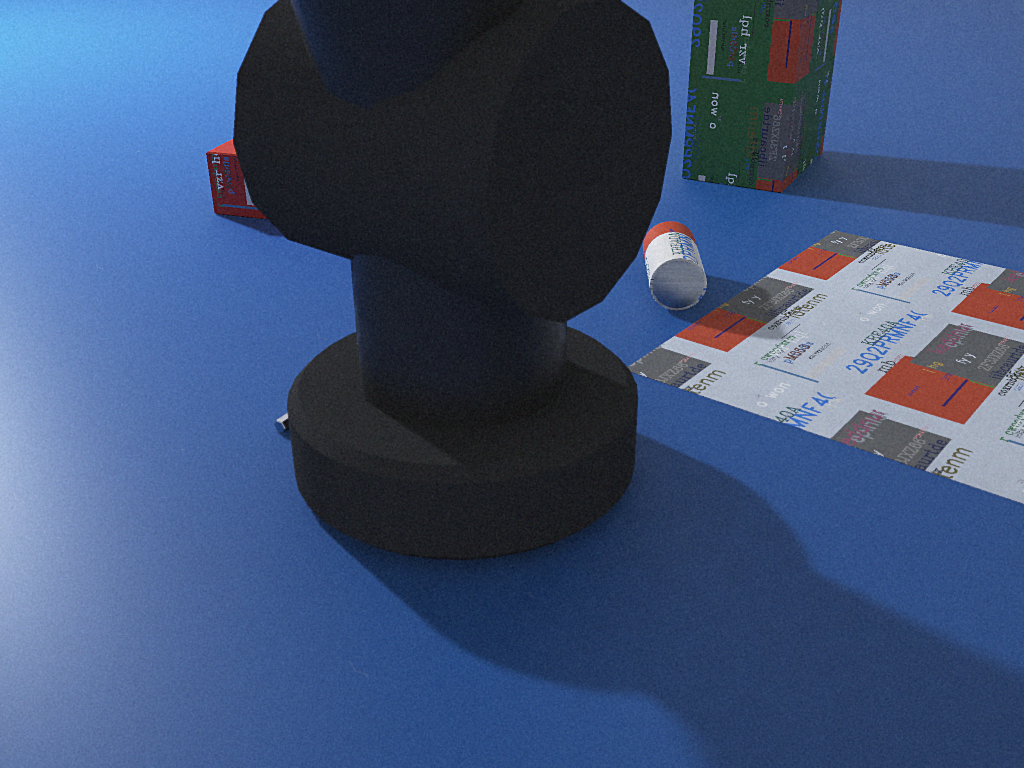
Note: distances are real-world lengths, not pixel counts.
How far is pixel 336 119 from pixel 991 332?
32.1 cm

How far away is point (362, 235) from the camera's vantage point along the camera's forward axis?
31.5 centimetres

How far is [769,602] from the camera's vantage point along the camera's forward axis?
32.1 centimetres

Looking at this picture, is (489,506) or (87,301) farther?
(87,301)

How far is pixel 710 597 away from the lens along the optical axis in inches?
12.74

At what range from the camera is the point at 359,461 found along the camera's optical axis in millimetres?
330

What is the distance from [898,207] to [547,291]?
1.295ft

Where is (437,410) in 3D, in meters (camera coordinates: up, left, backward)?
(-0.008, 0.023, -0.339)

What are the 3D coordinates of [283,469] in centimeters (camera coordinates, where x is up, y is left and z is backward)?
(-3.0, 8.1, -38.7)

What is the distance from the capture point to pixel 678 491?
0.373 metres

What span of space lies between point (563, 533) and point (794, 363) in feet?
0.536

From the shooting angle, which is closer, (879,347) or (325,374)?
(325,374)

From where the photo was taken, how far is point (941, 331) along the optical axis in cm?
48.4

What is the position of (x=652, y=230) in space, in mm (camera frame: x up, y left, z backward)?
(75, -69, -536)

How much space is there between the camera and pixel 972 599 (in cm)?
32.2

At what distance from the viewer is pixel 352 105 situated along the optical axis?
0.297m

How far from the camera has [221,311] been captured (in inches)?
20.00

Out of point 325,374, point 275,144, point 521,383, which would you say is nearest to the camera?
point 275,144

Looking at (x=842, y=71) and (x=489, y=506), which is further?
(x=842, y=71)

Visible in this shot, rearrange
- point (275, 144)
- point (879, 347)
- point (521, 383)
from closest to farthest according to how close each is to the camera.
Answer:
point (275, 144), point (521, 383), point (879, 347)

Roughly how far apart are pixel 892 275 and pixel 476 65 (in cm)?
33.1

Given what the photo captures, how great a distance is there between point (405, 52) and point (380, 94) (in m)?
0.015

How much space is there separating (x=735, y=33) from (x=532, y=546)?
1.323ft
